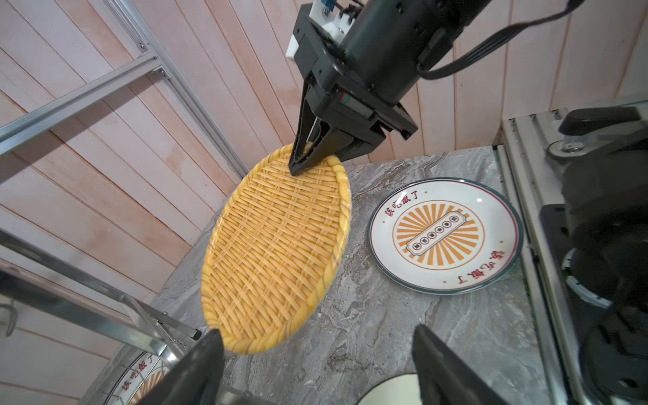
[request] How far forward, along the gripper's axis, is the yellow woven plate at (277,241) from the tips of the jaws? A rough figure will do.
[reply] Still 11 centimeters.
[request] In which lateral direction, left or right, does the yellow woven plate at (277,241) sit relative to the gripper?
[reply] Looks like left.
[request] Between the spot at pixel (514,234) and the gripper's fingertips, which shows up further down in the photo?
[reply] The gripper's fingertips are further down in the photo.
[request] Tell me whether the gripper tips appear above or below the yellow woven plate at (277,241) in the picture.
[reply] In the picture, the gripper tips are below the yellow woven plate at (277,241).
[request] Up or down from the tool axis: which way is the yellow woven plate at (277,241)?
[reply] You'd move down.
